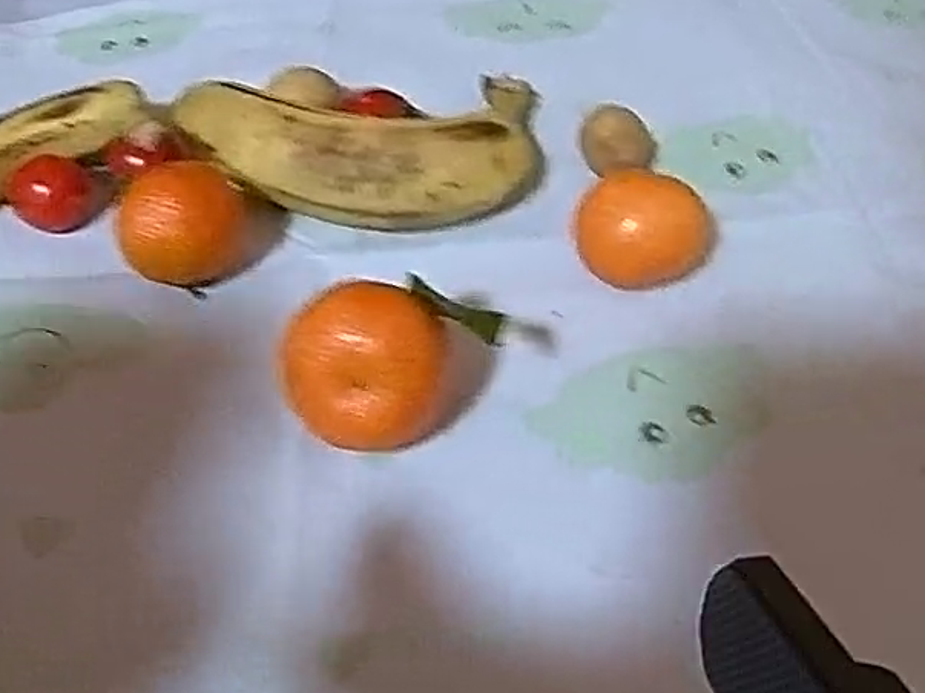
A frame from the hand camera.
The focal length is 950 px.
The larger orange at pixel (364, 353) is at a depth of 21.8 centimeters.
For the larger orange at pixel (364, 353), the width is 4.0 centimeters.
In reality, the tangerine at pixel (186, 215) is 4.1 centimeters wide.
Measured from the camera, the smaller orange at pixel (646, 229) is 25.2 centimeters away.
